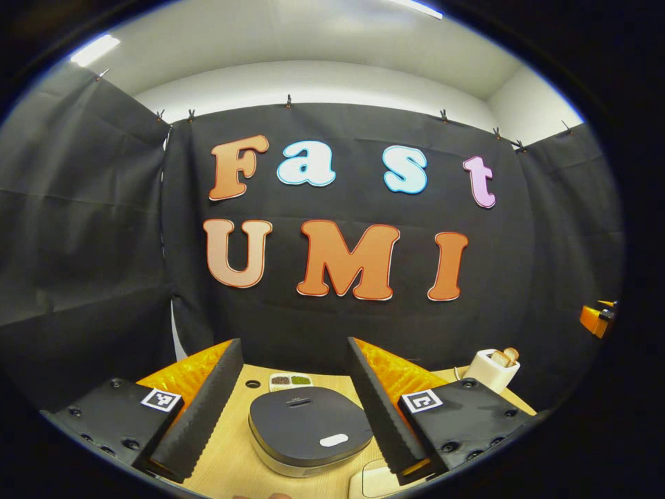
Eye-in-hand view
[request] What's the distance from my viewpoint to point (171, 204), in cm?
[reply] around 80.7 cm
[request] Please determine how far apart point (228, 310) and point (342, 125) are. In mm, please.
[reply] around 1042 mm
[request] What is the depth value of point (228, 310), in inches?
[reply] around 33.2 in
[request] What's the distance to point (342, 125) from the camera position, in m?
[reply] around 0.824 m
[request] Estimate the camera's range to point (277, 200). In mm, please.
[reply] around 811 mm
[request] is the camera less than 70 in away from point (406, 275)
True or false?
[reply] true
